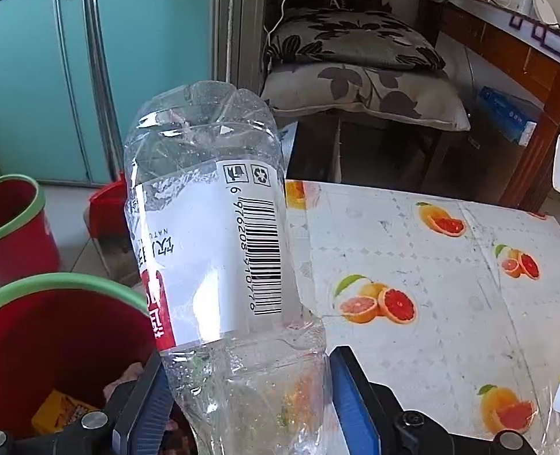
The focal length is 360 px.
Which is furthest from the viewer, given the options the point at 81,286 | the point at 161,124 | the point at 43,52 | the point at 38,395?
the point at 43,52

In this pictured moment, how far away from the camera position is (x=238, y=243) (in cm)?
9.7

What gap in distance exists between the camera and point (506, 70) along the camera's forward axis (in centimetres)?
59.0

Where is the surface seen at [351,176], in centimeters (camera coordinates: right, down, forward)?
(25.5, -18.0, 123.6)

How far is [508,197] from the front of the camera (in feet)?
1.879

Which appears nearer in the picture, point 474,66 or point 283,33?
point 283,33

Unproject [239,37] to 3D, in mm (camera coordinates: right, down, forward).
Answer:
(-59, -309, 515)

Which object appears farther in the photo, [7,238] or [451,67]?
[451,67]

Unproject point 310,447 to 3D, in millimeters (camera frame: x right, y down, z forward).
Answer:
(11, 66, 93)

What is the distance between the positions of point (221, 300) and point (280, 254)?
0.022 metres

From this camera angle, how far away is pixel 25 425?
0.842 ft

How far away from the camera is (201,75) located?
30.89 inches

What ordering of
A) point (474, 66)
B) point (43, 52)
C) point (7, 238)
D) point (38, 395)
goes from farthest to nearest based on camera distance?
point (474, 66)
point (43, 52)
point (7, 238)
point (38, 395)

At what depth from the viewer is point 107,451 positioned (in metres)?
0.060

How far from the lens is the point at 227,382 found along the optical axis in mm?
85

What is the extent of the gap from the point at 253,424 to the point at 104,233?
87.4 centimetres

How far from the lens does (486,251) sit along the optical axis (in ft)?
1.292

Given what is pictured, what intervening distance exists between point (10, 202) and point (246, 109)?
90.1cm

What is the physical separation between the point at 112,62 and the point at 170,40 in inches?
6.58

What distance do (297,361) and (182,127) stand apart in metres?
0.081

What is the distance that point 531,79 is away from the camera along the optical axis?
50.6cm

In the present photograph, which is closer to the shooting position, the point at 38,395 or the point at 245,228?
the point at 245,228

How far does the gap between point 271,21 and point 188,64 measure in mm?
225
